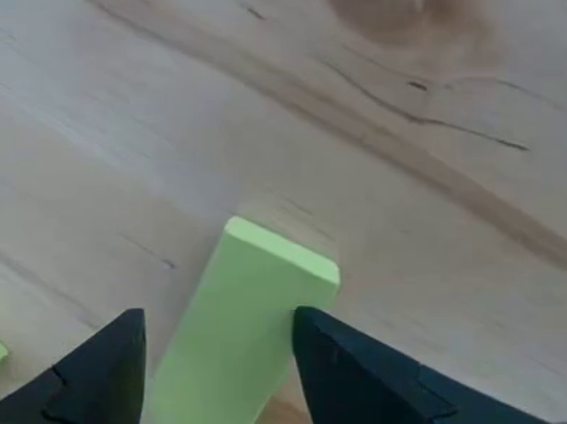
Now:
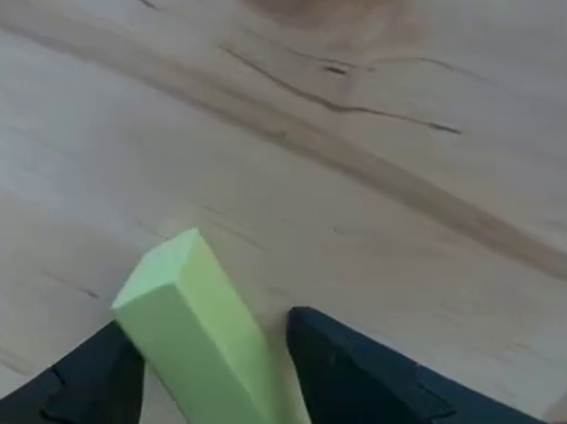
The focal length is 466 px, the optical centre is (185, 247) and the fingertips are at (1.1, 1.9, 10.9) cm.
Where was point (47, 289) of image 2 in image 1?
[129, 256]
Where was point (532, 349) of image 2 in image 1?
out of view
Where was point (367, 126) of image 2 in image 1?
[441, 137]
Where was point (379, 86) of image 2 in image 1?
[456, 103]
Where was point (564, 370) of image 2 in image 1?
out of view
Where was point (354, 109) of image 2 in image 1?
[431, 121]
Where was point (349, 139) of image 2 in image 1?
[422, 147]
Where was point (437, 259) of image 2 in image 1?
[493, 265]
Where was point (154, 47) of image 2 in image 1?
[258, 53]
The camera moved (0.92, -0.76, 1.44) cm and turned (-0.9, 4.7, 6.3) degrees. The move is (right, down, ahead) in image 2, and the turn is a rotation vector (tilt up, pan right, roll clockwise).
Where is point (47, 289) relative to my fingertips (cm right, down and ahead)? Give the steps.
Same point in image 1: (129, 256)
Lens distortion: small
With the camera's turn undone = (129, 256) rotated by (0.9, -4.7, -6.3) degrees = (91, 257)
Parallax in x = 91 - 47 = 44 px
Pixels from centre = 91 - 185 = -94 px
Depth = (focal length * move right - pixels from centre * move ahead) / parallax = (466 * 0.92 - (-94) * 1.44) / 44 = (428.72 - (-135.36)) / 44 = 564.08 / 44 = 12.8 cm
Right of the camera = (x - centre x) * depth / focal length = (47 - 185) * 12.8 / 466 = -3.8 cm
Down from the camera = (y - centre y) * depth / focal length = (289 - 247) * 12.8 / 466 = 1.2 cm
From the fingertips = (right, down, depth) - fingertips = (-3.8, 1.2, 12.8) - (1.1, 1.9, 10.9) = (-4.9, -0.7, 1.9) cm
Is that point where the fingertips would close? no
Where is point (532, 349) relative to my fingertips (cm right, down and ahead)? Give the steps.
Same point in image 1: out of view, so can't triangulate
Estimated depth ~ 10.8 cm
Right of the camera ~ 8.2 cm
Down from the camera ~ 2.4 cm
From the fingertips = (right, down, depth) - fingertips = (8.2, 2.4, 10.8) - (1.1, 1.9, 10.9) = (7.1, 0.5, -0.1) cm
Is that point where the fingertips would close? no
